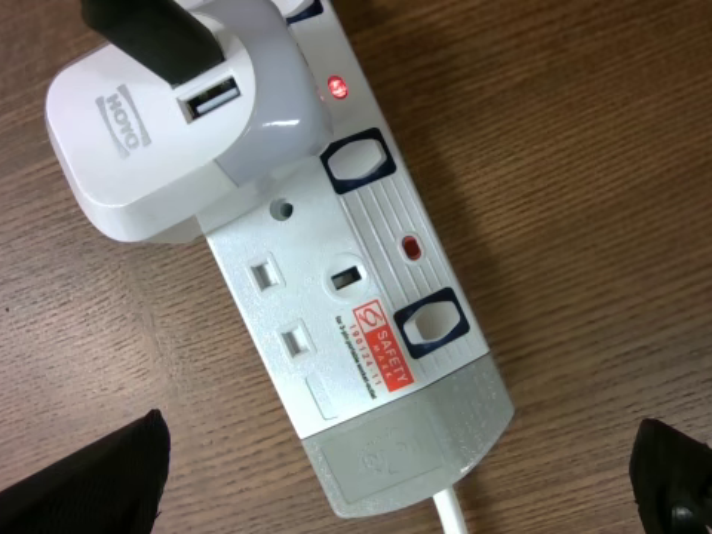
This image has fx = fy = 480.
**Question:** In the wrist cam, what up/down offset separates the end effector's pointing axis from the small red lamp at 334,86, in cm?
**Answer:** 6.0 cm up.

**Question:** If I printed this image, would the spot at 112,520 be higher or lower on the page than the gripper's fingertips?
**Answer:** Lower.

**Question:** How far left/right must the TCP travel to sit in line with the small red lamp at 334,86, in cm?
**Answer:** 2.1 cm left.

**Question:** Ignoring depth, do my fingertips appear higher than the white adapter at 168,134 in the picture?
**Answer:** No.

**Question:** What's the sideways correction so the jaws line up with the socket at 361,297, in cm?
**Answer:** 1.2 cm left.

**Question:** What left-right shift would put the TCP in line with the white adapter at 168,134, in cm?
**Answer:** 5.5 cm left.

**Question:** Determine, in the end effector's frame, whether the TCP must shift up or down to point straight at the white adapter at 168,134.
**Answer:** Up.

